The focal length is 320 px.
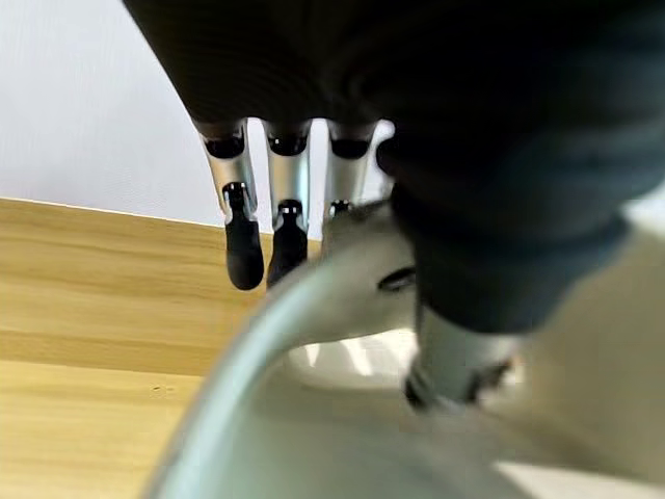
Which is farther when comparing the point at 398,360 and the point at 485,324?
the point at 398,360

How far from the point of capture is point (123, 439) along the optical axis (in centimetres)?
13.0

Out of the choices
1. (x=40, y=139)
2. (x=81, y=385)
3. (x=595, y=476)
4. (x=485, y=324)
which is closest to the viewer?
(x=485, y=324)

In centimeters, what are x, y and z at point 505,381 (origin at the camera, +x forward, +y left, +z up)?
(9.9, -5.1, -3.4)

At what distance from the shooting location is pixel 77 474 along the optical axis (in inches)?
4.61

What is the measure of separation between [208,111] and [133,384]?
12.4 cm

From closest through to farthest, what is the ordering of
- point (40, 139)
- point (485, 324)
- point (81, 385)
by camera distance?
point (485, 324), point (81, 385), point (40, 139)

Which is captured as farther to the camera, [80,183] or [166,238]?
[80,183]

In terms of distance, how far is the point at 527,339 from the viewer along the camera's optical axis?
0.343ft

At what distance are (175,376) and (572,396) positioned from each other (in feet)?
0.483

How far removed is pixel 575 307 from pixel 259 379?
0.096 meters

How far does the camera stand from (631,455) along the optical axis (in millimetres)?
96

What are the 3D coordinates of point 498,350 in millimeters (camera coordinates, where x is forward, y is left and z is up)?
(74, -36, -19)

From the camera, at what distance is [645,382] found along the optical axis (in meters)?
0.080

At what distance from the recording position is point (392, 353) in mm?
102

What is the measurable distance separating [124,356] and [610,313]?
0.572 feet

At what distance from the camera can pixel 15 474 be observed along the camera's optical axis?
11.0 cm

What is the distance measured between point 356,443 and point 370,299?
0.038m

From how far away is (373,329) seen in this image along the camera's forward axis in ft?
0.330

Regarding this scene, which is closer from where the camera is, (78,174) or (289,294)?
(289,294)

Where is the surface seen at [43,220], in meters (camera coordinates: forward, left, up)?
(0.117, 0.108, 0.018)

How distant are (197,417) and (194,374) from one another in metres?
0.083

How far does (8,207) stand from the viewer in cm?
11.5
